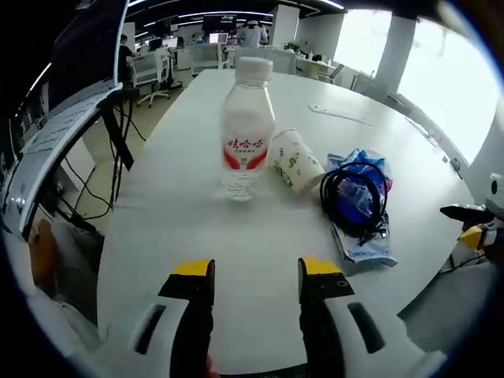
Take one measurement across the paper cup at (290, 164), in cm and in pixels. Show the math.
Actual span ≈ 5.5 cm
Edge pixels: (278, 173), (310, 150)
Span in pixels = √((310 - 278)² + (173 - 150)²) = 39 px
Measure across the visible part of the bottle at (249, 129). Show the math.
Actual span ≈ 5.0 cm
Edge pixels: (221, 129), (273, 129)
Span in pixels = 273 - 221 = 52 px
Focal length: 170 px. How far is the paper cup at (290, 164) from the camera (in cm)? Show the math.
Distance from the camera = focal length · actual span / span in pixels = 170 · 5.5 / 39 = 24.0 cm
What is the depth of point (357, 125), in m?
0.481
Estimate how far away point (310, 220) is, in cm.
22.2
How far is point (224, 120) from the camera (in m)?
0.142
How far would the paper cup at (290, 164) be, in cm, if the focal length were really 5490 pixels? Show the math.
Distance from the camera = focal length · actual span / span in pixels = 5490 · 5.5 / 39 = 774.2 cm
